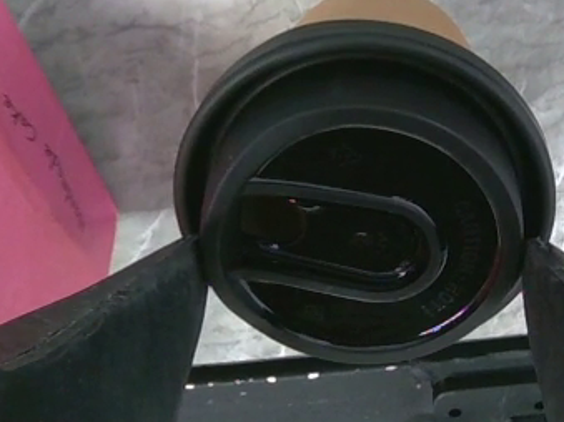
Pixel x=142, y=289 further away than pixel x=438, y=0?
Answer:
no
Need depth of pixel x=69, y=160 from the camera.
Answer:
Looks like 247 mm.
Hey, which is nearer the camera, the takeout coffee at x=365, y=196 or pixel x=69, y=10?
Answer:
The closer one is the takeout coffee at x=365, y=196.
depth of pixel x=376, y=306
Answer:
Around 151 mm.
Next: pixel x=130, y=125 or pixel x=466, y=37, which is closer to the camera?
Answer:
That would be pixel x=466, y=37.
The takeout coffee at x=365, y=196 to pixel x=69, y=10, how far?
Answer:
approx 152 mm
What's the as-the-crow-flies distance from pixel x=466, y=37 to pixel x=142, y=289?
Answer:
Around 149 mm, point to point.
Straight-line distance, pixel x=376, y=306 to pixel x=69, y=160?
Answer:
I get 142 mm.
